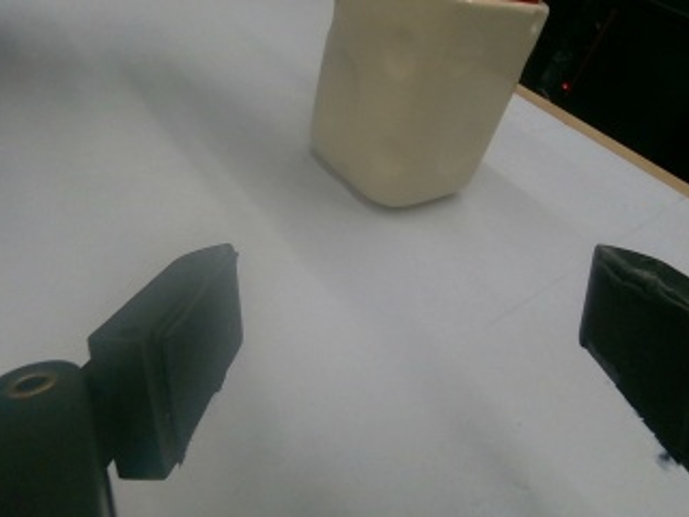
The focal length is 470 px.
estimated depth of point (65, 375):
0.06 m.
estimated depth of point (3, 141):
0.22 m.
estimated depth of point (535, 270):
0.24 m.
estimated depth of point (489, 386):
0.18 m.
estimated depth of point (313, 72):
0.37 m.
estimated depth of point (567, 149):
0.38 m.
